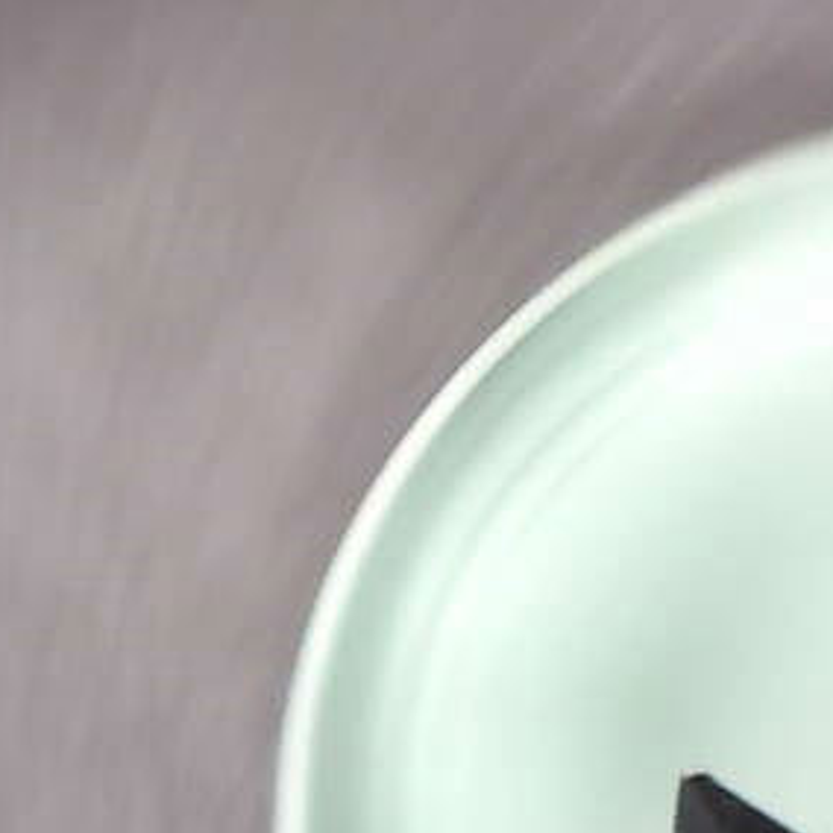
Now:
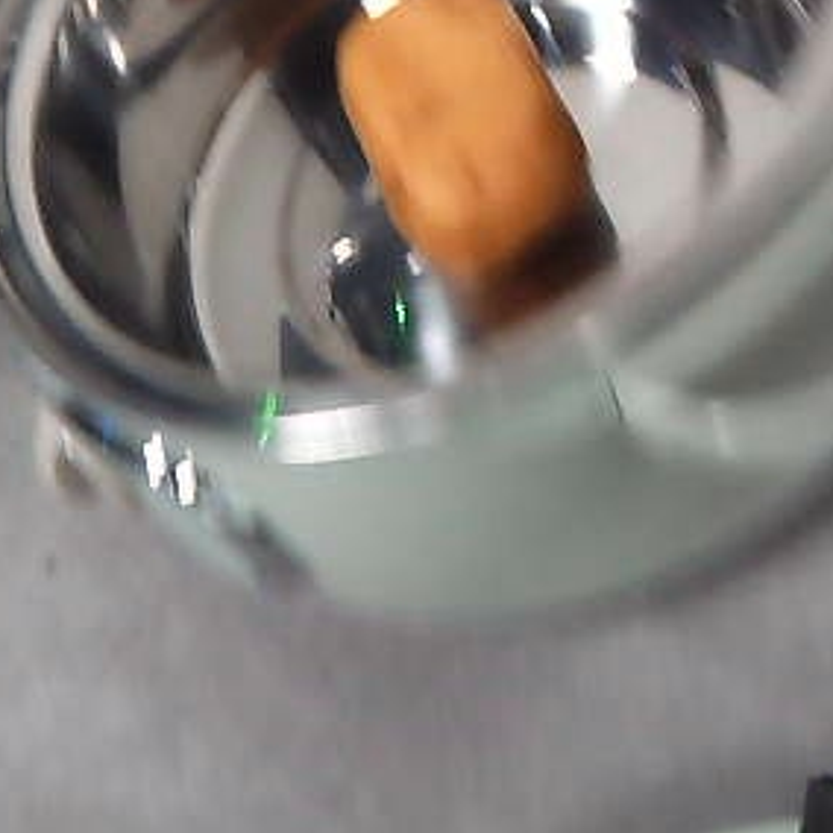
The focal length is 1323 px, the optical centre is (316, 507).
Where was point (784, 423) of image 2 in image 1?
out of view
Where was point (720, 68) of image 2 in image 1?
out of view
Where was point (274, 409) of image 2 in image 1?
out of view
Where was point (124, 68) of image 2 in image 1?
out of view
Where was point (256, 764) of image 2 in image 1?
out of view
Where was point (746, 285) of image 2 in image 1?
out of view
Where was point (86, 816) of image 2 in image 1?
out of view
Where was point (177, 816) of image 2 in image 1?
out of view
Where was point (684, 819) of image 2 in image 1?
[649, 179]
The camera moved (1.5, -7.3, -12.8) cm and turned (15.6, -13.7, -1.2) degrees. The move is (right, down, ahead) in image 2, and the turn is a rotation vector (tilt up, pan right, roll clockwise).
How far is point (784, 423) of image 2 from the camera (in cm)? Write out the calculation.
Match in image 1: out of view, so can't triangulate
Depth: about 24.3 cm
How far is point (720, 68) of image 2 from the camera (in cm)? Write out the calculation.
Match in image 1: out of view, so can't triangulate
Depth: about 37.9 cm
